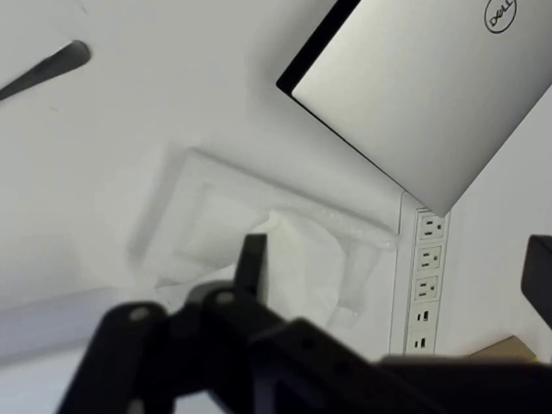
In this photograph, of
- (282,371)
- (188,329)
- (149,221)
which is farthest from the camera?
(149,221)

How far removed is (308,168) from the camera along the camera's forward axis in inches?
18.06

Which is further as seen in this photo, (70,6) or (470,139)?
(470,139)

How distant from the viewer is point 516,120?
0.46 m

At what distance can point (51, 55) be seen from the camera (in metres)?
0.38

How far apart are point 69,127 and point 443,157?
1.099 feet

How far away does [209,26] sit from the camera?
396mm

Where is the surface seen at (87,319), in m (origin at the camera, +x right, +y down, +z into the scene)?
(-0.173, 0.103, 0.452)

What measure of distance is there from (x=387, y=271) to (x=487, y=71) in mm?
228

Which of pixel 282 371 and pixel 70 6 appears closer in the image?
pixel 282 371

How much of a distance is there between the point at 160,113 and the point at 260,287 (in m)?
0.31

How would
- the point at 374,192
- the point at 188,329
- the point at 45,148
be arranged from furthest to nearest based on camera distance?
the point at 374,192, the point at 45,148, the point at 188,329

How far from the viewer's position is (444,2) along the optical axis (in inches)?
14.90

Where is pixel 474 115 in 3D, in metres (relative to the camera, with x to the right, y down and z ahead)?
(0.188, -0.087, 0.439)

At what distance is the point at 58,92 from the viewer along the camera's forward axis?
1.271 ft

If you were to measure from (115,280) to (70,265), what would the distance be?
40mm

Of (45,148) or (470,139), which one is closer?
(45,148)

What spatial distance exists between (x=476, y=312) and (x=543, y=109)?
250mm

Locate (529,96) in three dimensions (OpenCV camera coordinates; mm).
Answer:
(247, -108, 449)

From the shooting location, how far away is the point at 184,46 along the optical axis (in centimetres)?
39.7

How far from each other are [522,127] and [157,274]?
1.332ft

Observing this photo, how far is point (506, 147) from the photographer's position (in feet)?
1.63

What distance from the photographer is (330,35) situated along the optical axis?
0.37m
